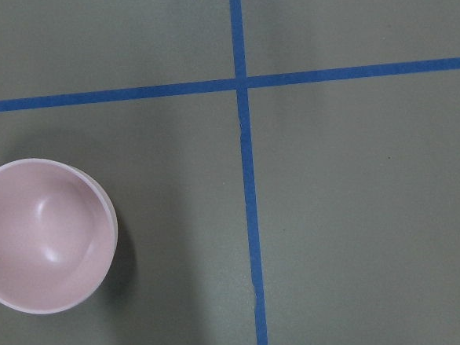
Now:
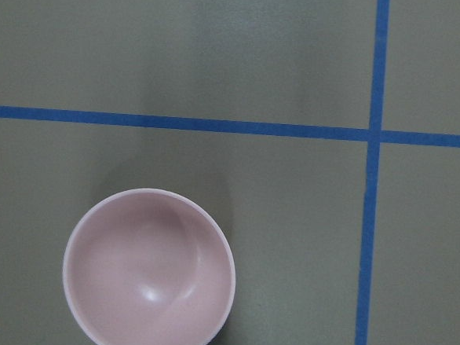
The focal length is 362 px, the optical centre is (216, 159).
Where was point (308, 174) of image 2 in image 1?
[187, 127]
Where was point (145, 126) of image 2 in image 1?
[33, 106]
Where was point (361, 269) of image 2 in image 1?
[247, 204]
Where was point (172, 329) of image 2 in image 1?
[77, 282]
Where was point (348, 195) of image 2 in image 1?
[225, 140]
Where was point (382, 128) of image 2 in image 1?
[247, 75]
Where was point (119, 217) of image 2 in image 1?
[13, 190]
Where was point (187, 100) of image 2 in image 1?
[66, 76]
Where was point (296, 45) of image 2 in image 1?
[157, 10]
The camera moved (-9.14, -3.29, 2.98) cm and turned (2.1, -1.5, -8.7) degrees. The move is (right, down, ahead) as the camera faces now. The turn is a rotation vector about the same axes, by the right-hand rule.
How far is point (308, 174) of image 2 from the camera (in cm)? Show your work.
Match in image 1: (187, 127)
Lens distortion: small
Without the rotation = (187, 127) rotated by (-2.1, 1.5, 8.7) degrees = (201, 137)
Parallax in x = 201 - 308 = -107 px
Pixels from centre = 201 - 216 = -15 px
Depth = (focal length * move right - pixels from centre * move ahead) / parallax = (362 * (-9.14) - (-15) * 2.98) / (-107) = (-3308.68 - (-44.7)) / (-107) = -3263.98 / (-107) = 30.5 cm
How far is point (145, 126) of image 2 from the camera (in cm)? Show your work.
Match in image 1: (33, 106)
Lens distortion: small
Without the rotation = (33, 106) rotated by (-2.1, 1.5, 8.7) degrees = (55, 94)
Parallax in x = 55 - 145 = -90 px
Pixels from centre = 55 - 216 = -161 px
Depth = (focal length * move right - pixels from centre * move ahead) / parallax = (362 * (-9.14) - (-161) * 2.98) / (-90) = (-3308.68 - (-479.78)) / (-90) = -2828.9 / (-90) = 31.4 cm
